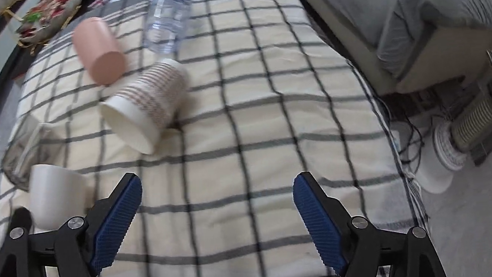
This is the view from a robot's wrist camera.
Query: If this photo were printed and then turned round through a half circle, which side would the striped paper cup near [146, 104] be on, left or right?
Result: right
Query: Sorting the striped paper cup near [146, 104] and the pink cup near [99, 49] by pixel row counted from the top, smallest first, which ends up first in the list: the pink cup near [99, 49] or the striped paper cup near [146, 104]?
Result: the pink cup
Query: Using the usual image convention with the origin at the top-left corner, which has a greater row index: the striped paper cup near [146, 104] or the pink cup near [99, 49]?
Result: the striped paper cup
